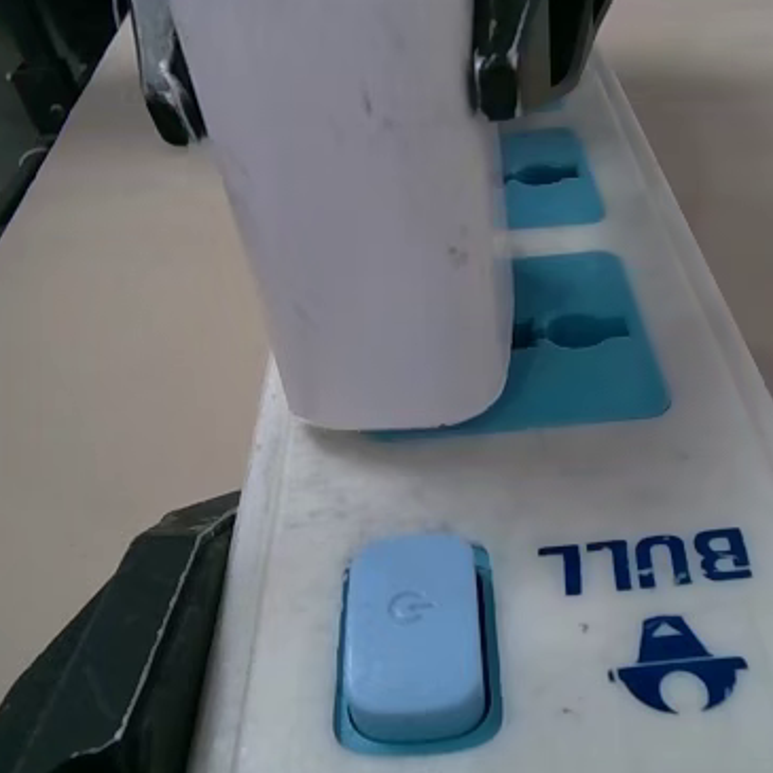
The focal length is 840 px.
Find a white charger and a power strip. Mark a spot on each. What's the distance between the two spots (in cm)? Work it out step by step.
White charger: pixel (354, 187), depth ≈ 7.3 cm
Power strip: pixel (672, 632), depth ≈ 6.9 cm
Gap in the image plane ≈ 4.6 cm
Depth gap = 7.3 − 6.9 = 0.4 cm
Distance = √(gap in the image plane² + depth gap²) = √(4.6² + 0.4²) = 4.6 cm
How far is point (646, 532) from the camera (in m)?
0.08
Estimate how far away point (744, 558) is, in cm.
7.3
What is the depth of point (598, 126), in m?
0.14
